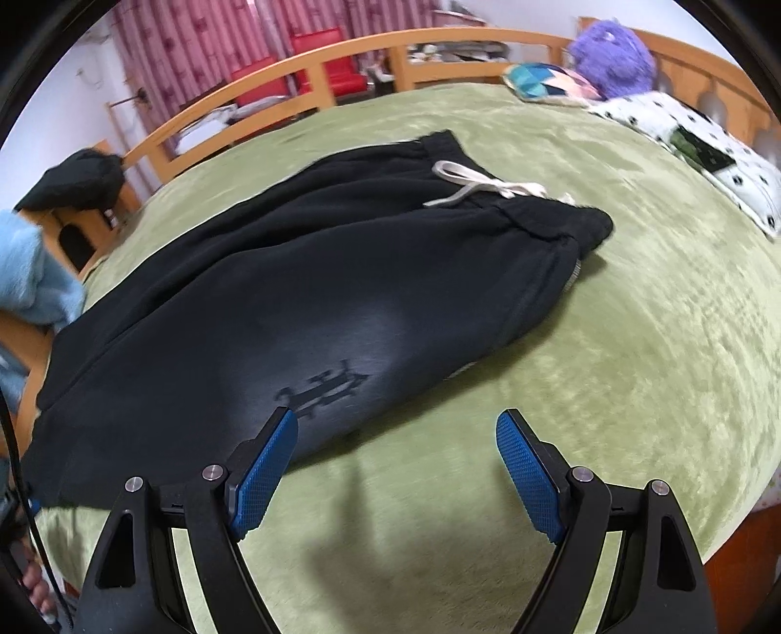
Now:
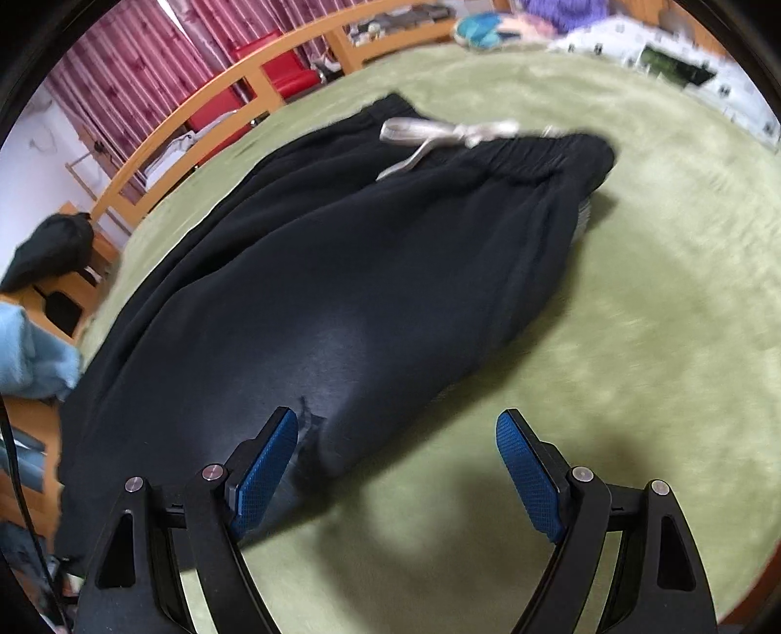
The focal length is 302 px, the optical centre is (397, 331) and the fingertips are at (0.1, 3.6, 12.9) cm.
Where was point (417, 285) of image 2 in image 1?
[448, 294]
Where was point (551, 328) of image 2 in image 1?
[537, 344]
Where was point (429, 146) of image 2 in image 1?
[471, 190]
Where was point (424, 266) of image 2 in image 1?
[455, 282]
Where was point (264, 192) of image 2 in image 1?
[328, 191]
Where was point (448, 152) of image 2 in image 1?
[485, 197]
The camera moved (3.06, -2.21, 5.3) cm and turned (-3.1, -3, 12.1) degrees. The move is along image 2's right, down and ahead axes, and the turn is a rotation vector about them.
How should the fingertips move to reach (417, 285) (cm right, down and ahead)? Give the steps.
In image 1: (448, 294)
Lens distortion: small
With the camera's turn undone = (448, 294) rotated by (3.1, 3, -12.1) degrees = (454, 265)
Parallax in x = 454 − 417 = 37 px
Pixels from centre = 454 − 397 = 57 px
Depth = (focal length × move right − pixels from centre × move ahead) ÷ parallax = (302 × 3.06 − 57 × 5.3) ÷ 37 = (924.12 − 302.1) ÷ 37 = 622.02 ÷ 37 = 16.8 cm
Right of the camera = (x − centre x) × depth ÷ focal length = (417 − 397) × 16.8 ÷ 302 = 1.1 cm
Down from the camera = (y − centre y) × depth ÷ focal length = (285 − 331) × 16.8 ÷ 302 = -2.6 cm
Offset = (right, down, depth) − fingertips = (1.1, -2.6, 16.8) − (0.1, 3.6, 12.9) = (1.0, -6.2, 3.9) cm
Between the fingers? no
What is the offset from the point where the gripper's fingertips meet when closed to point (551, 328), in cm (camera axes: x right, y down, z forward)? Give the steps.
In image 1: (537, 344)
Lens distortion: too large to triangulate
Depth by eye ≈ 13.8 cm
Right of the camera ≈ 7.8 cm
Down from the camera ≈ -0.1 cm
Offset = (right, down, depth) − fingertips = (7.8, -0.1, 13.8) − (0.1, 3.6, 12.9) = (7.7, -3.7, 0.9) cm
Between the fingers? no
